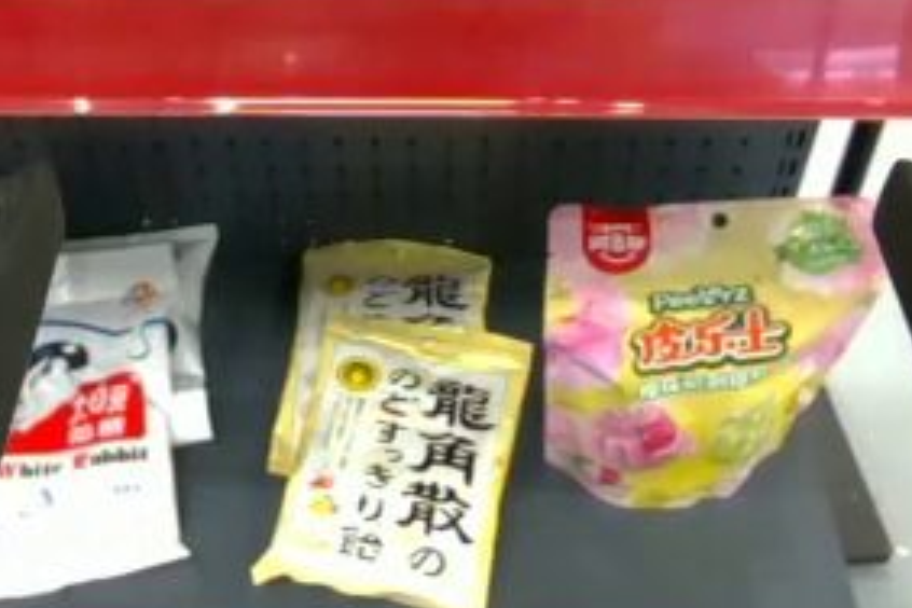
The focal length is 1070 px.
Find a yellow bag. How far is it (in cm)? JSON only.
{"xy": [389, 522], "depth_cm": 62.3}
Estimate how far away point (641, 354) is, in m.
0.584
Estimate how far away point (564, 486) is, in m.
0.672
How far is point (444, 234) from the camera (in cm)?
80.7
